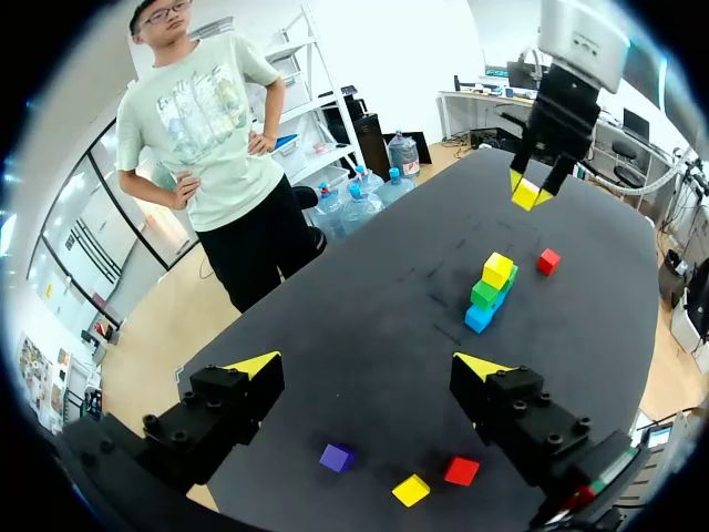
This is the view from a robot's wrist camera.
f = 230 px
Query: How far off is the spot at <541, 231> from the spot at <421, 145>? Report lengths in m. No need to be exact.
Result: My estimate is 1.95m.
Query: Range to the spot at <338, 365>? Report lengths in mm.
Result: About 325mm.
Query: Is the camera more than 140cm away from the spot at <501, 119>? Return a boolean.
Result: true
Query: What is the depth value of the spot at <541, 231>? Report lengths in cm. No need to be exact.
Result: I'd say 38cm.
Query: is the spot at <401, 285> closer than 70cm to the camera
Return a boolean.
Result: true
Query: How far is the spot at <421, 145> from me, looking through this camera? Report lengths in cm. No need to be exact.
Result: 197cm.
